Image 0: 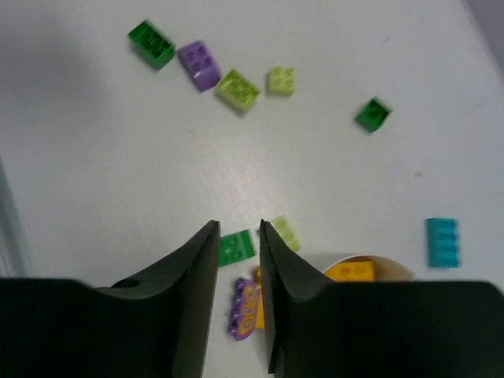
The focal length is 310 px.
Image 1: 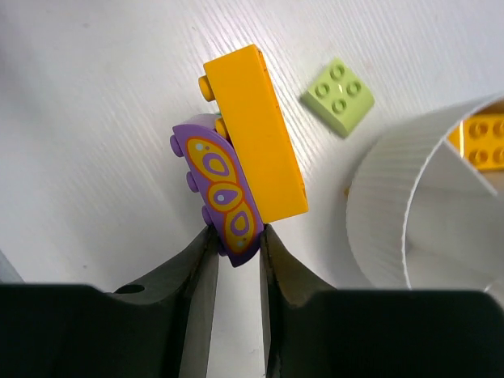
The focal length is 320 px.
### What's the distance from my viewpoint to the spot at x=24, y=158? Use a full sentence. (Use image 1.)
The spot at x=24, y=158 appears at a camera distance of 8.6 inches.

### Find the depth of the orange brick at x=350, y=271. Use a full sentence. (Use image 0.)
Looking through the camera, the orange brick at x=350, y=271 is about 11.8 inches away.

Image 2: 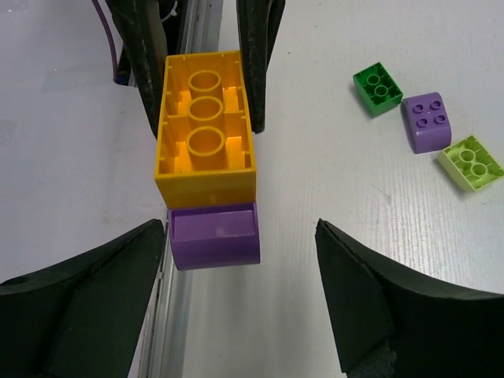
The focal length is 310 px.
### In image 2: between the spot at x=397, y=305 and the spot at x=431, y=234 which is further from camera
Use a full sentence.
Ranking the spot at x=397, y=305 and the spot at x=431, y=234 by depth, the farther comes out as the spot at x=431, y=234.

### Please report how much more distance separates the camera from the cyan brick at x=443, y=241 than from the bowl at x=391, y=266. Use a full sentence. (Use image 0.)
The distance from the camera to the cyan brick at x=443, y=241 exceeds that to the bowl at x=391, y=266 by 3.6 inches.

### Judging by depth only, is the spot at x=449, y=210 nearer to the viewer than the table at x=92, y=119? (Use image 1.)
yes

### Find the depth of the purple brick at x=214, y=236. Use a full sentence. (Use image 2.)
In camera coordinates, the purple brick at x=214, y=236 has a depth of 4.2 inches.

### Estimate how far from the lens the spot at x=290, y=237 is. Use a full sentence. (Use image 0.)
The distance between the lens and the spot at x=290, y=237 is 14.3 inches.

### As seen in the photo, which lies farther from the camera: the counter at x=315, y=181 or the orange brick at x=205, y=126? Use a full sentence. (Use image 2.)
Between the orange brick at x=205, y=126 and the counter at x=315, y=181, the one that lies farther from the camera is the counter.

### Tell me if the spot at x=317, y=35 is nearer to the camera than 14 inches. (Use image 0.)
no

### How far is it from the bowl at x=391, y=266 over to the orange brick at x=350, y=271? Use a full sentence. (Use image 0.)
distance from the bowl at x=391, y=266 to the orange brick at x=350, y=271 is roughly 1.7 inches

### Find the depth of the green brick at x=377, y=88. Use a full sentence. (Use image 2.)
The distance from the camera to the green brick at x=377, y=88 is 12.8 inches.

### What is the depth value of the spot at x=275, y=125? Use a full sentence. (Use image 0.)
The distance from the camera to the spot at x=275, y=125 is 15.9 inches.

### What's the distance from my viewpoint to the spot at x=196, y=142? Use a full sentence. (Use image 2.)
Looking through the camera, the spot at x=196, y=142 is about 4.3 inches away.

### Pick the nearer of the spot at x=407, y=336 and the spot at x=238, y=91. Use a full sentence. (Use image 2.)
Between the spot at x=407, y=336 and the spot at x=238, y=91, the one more in the foreground is the spot at x=407, y=336.

